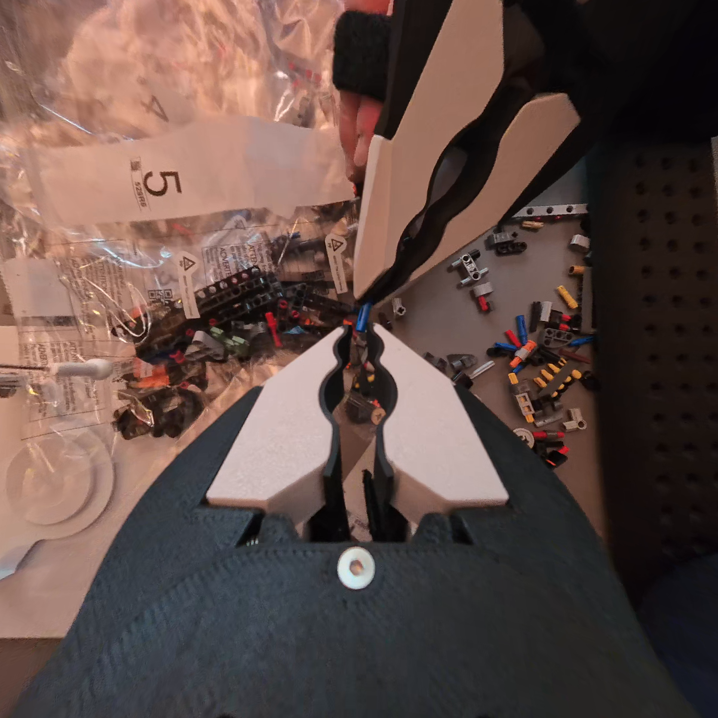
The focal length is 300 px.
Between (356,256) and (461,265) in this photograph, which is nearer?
(356,256)

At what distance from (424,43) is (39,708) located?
6.02 inches

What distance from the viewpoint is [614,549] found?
0.731 ft

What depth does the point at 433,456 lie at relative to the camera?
0.072 m

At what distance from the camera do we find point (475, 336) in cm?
24.2

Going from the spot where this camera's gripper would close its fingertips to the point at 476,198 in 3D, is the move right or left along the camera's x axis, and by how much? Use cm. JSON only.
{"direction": "right", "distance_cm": 4.5}

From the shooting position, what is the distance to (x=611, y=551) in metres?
0.225

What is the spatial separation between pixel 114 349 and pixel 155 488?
202 millimetres

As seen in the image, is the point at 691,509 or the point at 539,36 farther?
the point at 691,509

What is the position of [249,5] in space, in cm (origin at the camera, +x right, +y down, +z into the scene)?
(-8.2, -26.3, 22.4)

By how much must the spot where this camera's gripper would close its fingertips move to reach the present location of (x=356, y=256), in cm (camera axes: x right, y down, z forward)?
(-0.1, -2.8, -2.3)

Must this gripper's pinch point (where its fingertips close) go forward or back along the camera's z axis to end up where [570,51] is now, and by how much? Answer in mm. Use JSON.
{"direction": "back", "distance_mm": 57}

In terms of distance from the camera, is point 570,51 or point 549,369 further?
point 549,369

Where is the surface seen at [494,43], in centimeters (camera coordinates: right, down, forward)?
(4.0, -9.2, 8.8)

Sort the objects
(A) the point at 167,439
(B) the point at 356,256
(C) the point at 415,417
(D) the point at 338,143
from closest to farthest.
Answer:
1. (C) the point at 415,417
2. (B) the point at 356,256
3. (D) the point at 338,143
4. (A) the point at 167,439

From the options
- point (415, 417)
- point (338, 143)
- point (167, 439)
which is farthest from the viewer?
point (167, 439)

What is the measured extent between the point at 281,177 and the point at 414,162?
0.106 meters

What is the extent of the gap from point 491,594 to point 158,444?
25.0cm

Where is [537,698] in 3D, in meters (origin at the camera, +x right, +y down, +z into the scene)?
(0.022, 0.042, 0.037)

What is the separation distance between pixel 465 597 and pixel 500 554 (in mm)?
13

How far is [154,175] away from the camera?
169mm

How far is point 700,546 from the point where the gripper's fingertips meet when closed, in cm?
28.7

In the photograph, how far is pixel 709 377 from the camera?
0.221 m

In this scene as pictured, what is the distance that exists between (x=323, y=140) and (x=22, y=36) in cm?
22.6

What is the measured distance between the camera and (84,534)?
0.731ft

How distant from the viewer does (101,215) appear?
0.172 metres

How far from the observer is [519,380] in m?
0.228
